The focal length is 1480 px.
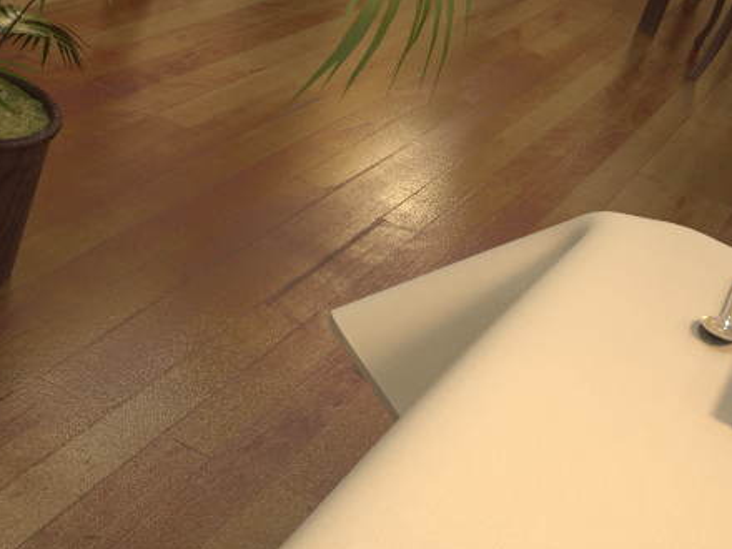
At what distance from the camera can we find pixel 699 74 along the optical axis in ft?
16.6

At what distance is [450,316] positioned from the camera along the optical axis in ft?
4.51

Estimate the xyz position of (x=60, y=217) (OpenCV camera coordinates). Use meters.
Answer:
(-0.57, -0.11, 2.76)

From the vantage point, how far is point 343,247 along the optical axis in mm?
3017

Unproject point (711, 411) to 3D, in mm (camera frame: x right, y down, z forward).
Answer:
(254, 101, 1084)

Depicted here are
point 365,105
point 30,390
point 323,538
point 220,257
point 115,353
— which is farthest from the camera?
point 365,105

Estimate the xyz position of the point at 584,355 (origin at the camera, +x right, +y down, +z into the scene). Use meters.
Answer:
(0.16, 0.06, 1.10)

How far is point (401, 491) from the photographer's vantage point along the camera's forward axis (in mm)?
865

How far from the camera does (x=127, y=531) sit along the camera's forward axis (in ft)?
6.50

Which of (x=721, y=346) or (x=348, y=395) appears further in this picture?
(x=348, y=395)

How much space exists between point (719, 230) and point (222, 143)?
4.36 ft

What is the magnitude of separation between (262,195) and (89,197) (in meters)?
0.41

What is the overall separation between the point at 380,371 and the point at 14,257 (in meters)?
1.25

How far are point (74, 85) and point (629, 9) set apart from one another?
2957mm

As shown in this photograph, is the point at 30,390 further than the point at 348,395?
No

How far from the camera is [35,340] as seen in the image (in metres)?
2.35

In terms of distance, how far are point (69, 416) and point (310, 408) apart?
1.38 ft

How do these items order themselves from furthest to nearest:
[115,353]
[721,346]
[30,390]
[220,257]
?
1. [220,257]
2. [115,353]
3. [30,390]
4. [721,346]

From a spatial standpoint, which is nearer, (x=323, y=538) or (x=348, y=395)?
(x=323, y=538)

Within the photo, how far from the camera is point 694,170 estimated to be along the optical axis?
13.7 feet

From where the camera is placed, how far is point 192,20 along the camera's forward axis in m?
4.02

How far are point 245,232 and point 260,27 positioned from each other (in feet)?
4.42

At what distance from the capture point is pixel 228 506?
2.10 metres
